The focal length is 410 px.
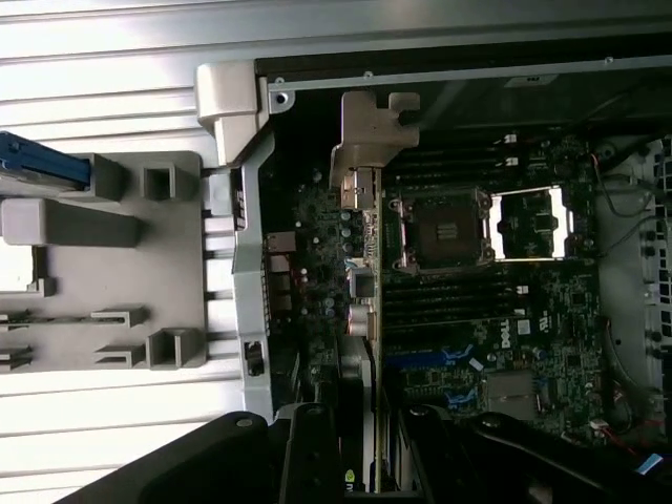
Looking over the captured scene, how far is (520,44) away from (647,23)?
0.271 meters

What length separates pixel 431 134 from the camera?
0.378 meters

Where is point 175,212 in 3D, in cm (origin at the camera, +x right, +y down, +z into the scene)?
(-15.2, -4.3, 39.4)

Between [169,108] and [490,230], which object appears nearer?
[490,230]

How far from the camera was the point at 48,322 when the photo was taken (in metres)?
0.370

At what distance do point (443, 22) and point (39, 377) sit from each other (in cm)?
52.5

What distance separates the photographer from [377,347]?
0.143m

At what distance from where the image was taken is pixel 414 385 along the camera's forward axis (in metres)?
0.383

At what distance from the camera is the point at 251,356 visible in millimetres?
234

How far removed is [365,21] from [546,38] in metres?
0.174

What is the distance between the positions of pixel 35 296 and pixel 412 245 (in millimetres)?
354

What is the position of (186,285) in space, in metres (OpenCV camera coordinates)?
(-0.142, 0.027, 0.395)

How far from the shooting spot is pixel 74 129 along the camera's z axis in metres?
0.399

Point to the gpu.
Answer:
(362, 210)

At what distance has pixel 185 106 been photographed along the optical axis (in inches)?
15.66

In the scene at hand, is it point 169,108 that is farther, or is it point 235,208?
point 169,108

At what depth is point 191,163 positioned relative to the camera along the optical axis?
1.290 ft

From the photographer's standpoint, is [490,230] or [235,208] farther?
[490,230]
